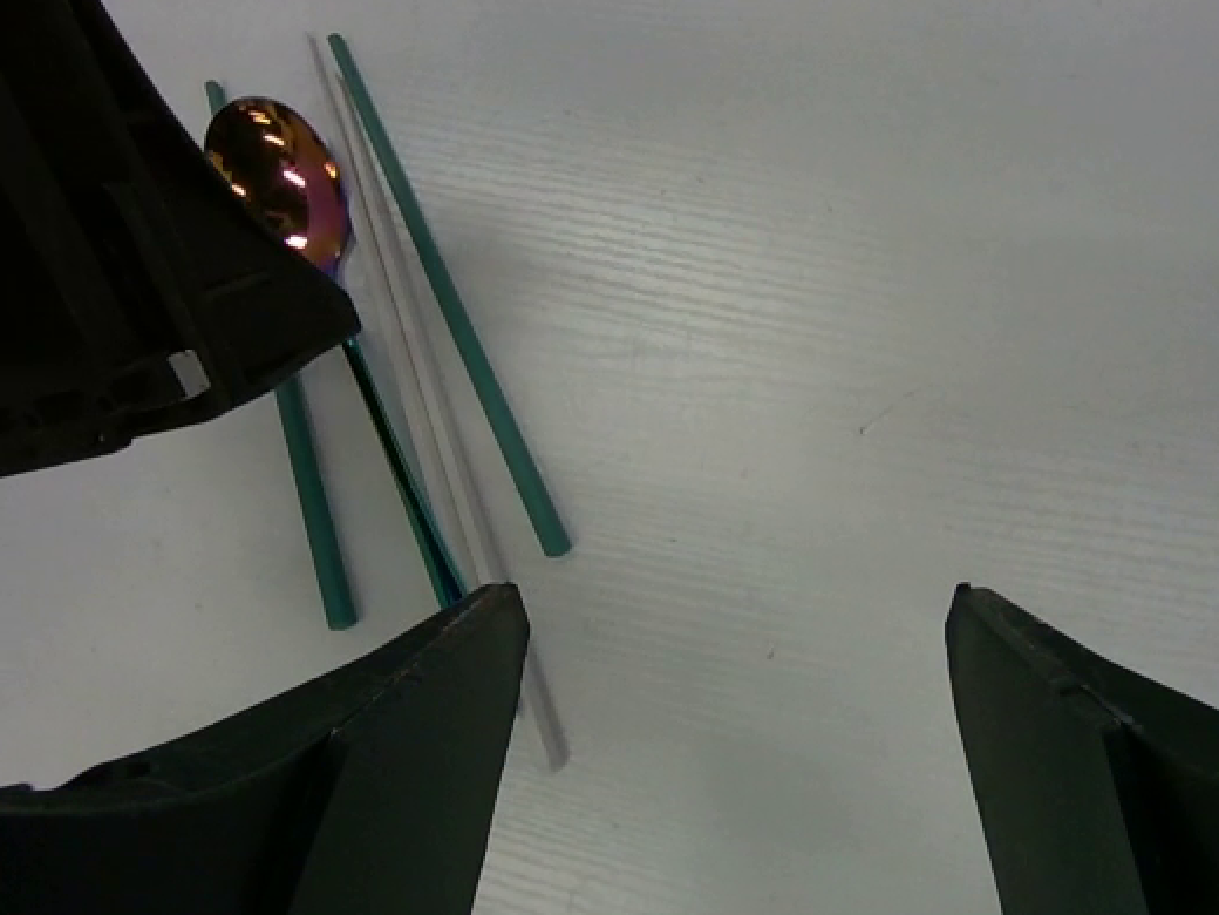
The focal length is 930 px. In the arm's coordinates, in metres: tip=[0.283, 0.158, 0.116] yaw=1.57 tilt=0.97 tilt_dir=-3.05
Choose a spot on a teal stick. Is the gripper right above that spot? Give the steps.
Teal stick: at (542, 514)
Where the gripper would land: (792, 593)
Offset right in the picture ≈ -0.073 m
Offset up in the picture ≈ 0.023 m
Picture right, in the arm's axes = (cos(yaw), sin(yaw)) = (cos(1.57), sin(1.57)) = (0.001, 1.000)
Picture up, in the arm's axes = (-sin(yaw), cos(yaw)) = (-1.000, 0.001)
Move = offset right × picture right + offset up × picture up = -0.073 × (0.001, 1.000) + 0.023 × (-1.000, 0.001) = (-0.023, -0.073) m
Goal = tip + move = (0.283, 0.158) + (-0.023, -0.073) = (0.260, 0.085) m
Distance to move = √((-0.023)² + (-0.073)²) = 0.077 m
Lined up (within 0.02 m)? 0.077 ≥ 0.02, so no
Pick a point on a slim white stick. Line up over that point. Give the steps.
Slim white stick: at (427, 416)
Where the gripper would land: (792, 593)
Offset right in the picture ≈ -0.112 m
Offset up in the picture ≈ 0.054 m
Picture right, in the arm's axes = (cos(yaw), sin(yaw)) = (cos(1.57), sin(1.57)) = (0.001, 1.000)
Picture up, in the arm's axes = (-sin(yaw), cos(yaw)) = (-1.000, 0.001)
Move = offset right × picture right + offset up × picture up = -0.112 × (0.001, 1.000) + 0.054 × (-1.000, 0.001) = (-0.054, -0.112) m
Goal = tip + move = (0.283, 0.158) + (-0.054, -0.112) = (0.229, 0.046) m
Distance to move = √((-0.054)² + (-0.112)²) = 0.124 m
Already lined up (within 0.02 m)? 0.124 ≥ 0.02, so no
